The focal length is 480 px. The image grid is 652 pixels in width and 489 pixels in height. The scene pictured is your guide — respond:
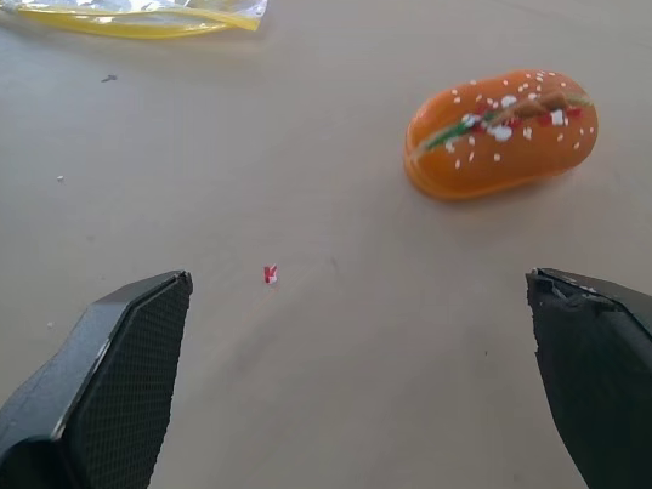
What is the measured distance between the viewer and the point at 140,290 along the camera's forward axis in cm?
8.4

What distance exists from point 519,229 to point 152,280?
0.15 metres

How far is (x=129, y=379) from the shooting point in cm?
7.0

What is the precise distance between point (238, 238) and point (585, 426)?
137 millimetres

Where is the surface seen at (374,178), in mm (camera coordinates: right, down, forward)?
(21, -29, 209)

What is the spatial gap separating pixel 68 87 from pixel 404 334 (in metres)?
0.23

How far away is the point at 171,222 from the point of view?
192 millimetres

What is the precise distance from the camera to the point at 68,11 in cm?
30.3

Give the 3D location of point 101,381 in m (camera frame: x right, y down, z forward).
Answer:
(-0.030, 0.018, 0.062)

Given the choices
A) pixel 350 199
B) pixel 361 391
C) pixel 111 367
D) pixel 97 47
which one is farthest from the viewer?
pixel 97 47

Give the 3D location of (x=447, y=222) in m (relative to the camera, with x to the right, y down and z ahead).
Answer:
(0.049, -0.009, 0.193)

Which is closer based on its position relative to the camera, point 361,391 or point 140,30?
point 361,391

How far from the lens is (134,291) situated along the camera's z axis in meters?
0.08

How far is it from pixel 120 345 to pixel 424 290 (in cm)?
11.9

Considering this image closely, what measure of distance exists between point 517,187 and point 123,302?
0.18 m

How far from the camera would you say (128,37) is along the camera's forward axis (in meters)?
0.29

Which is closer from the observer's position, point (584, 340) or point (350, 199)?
point (584, 340)

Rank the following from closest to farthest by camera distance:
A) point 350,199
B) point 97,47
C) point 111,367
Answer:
point 111,367, point 350,199, point 97,47

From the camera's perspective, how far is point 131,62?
0.28m

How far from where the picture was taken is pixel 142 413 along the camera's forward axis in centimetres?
7.5

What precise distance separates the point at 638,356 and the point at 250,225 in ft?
0.48

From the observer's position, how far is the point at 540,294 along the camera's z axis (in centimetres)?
9.5

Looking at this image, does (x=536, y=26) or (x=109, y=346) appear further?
(x=536, y=26)
